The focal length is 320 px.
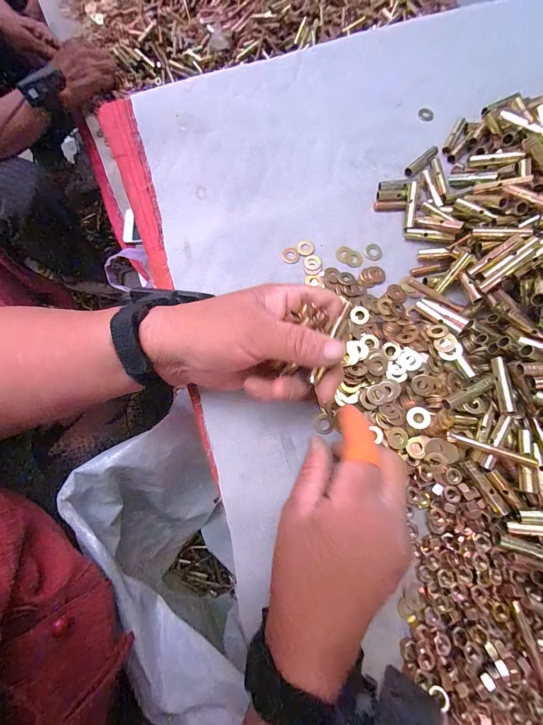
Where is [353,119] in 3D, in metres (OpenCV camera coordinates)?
(0.090, -0.266, 0.346)

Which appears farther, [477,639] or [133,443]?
[133,443]

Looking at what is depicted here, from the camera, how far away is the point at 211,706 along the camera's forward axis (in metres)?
0.26

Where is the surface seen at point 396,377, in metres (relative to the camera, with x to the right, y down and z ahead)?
(0.103, 0.013, 0.261)

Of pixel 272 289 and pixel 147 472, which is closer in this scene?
pixel 272 289

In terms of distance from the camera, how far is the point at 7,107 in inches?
19.98

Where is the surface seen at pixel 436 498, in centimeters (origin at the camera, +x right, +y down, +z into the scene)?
(12.7, 10.4, 24.4)

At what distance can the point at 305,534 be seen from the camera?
0.19 meters

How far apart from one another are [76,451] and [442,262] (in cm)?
39.7

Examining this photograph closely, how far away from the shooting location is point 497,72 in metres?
0.36

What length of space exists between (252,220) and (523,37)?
1.345ft

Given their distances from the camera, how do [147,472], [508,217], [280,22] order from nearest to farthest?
1. [508,217]
2. [147,472]
3. [280,22]

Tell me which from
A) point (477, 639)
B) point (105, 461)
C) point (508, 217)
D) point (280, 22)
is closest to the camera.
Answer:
point (477, 639)

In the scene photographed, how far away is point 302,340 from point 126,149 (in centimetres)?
30.3

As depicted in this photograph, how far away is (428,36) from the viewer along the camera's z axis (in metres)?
0.38

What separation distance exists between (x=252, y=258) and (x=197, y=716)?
394 mm

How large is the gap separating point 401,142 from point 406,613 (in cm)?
43.7

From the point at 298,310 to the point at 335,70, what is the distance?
1.119ft

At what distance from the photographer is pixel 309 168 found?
0.33 m

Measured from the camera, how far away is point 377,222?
315mm

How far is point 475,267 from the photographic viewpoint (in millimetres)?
275

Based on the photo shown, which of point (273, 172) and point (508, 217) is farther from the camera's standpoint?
point (273, 172)

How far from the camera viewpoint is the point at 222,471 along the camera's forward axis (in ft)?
0.83
